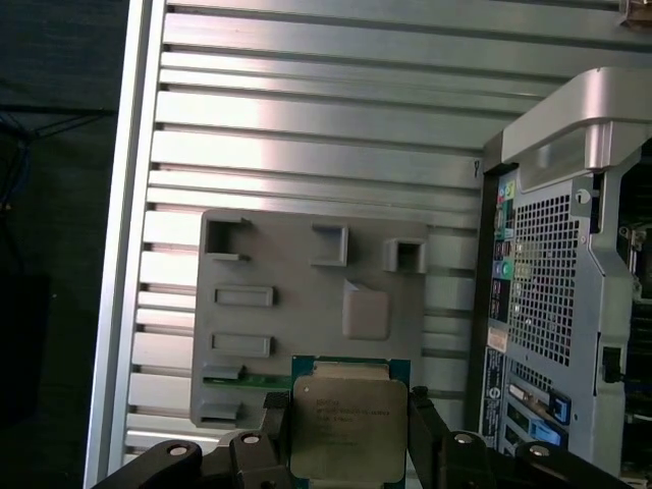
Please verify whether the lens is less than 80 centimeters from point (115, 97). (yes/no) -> No.
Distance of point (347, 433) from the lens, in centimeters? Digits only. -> 14.8
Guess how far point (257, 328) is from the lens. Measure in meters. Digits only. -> 0.385
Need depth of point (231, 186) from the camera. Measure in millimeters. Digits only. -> 399
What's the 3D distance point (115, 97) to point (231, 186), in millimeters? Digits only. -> 1136
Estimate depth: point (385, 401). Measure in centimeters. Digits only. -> 14.8
